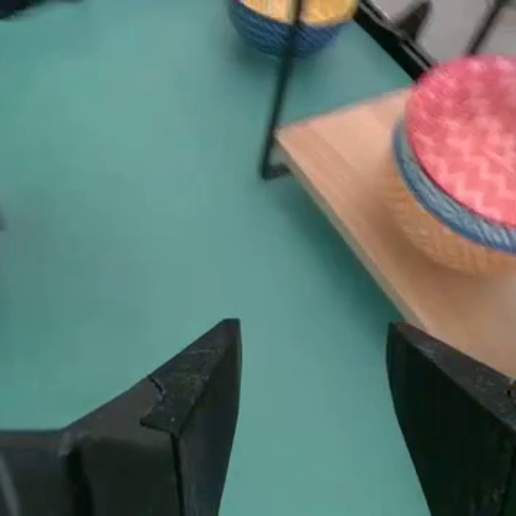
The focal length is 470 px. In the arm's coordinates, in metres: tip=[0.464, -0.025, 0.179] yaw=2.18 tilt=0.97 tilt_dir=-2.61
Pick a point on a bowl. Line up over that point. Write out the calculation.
Bowl: pixel (271, 23)
Spot straight below the gripper: (247, 477)
Error right in the picture: about 0.002 m
Error up in the picture: about 0.354 m
Picture right, in the arm's axes = (cos(yaw), sin(yaw)) = (cos(2.18), sin(2.18)) = (-0.572, 0.820)
Picture up, in the arm's axes = (-sin(yaw), cos(yaw)) = (-0.820, -0.572)
Move = error right * picture right + error up * picture up = 0.002 * (-0.572, 0.820) + 0.354 * (-0.820, -0.572) = (-0.291, -0.201) m
Goal = tip + move = (0.464, -0.025) + (-0.291, -0.201) = (0.173, -0.226) m
Distance to move = sqrt((-0.291)^2 + (-0.201)^2) = 0.354 m
Lined up already (within 0.02 m)? 0.354 >= 0.02, so no
